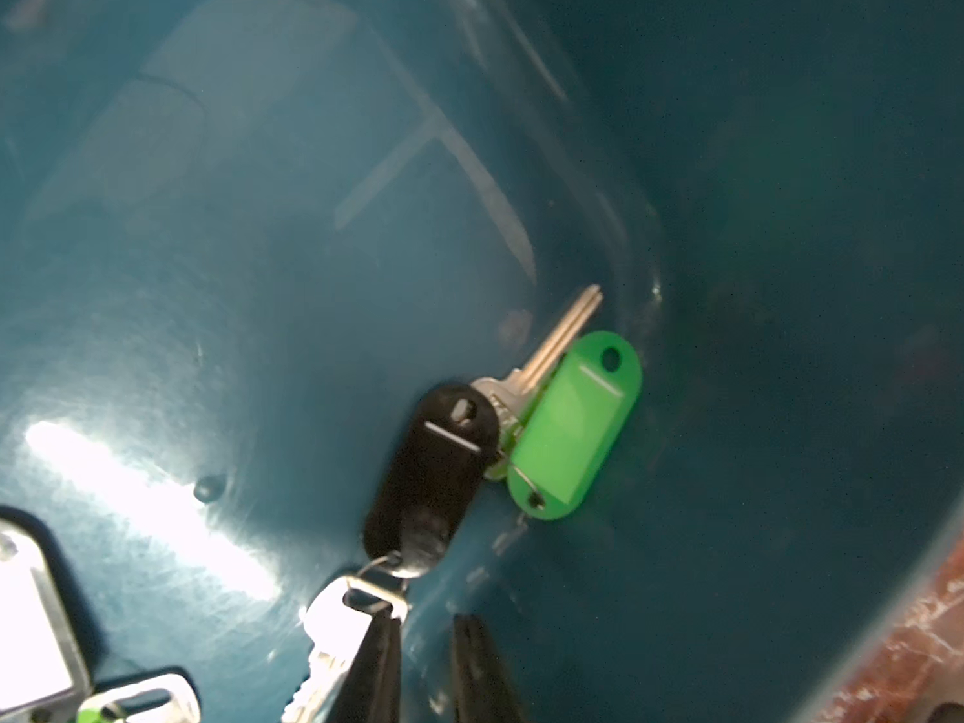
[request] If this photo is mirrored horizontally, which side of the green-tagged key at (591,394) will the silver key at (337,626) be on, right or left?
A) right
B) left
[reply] A)
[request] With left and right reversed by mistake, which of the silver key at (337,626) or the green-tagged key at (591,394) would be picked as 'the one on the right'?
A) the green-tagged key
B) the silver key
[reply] B)
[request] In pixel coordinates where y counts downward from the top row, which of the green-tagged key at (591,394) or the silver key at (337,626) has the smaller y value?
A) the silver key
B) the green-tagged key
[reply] B)
